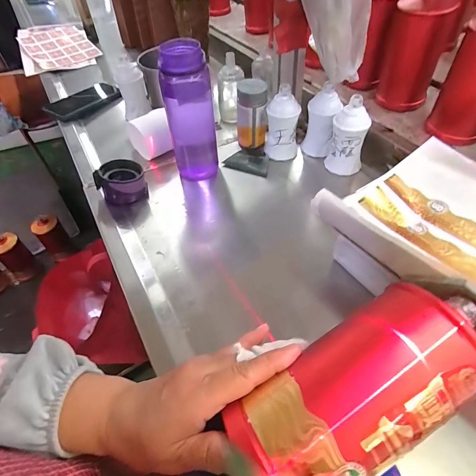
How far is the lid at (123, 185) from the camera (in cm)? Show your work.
Edges: (94, 182), (146, 182)
Real size ≈ 8.4 cm
Size in pixels = 146 - 94 = 52 px
Focal length ≈ 320 px
Depth = focal length × real size / size in pixels = 320 × 8.4 / 52 = 51.7 cm
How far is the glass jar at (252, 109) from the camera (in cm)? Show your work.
Edges: (252, 78), (251, 149)
Real size ≈ 12.7 cm
Size in pixels = √((252 - 251)² + (149 - 78)²) = 71 px
Depth = focal length × real size / size in pixels = 320 × 12.7 / 71 = 57.2 cm
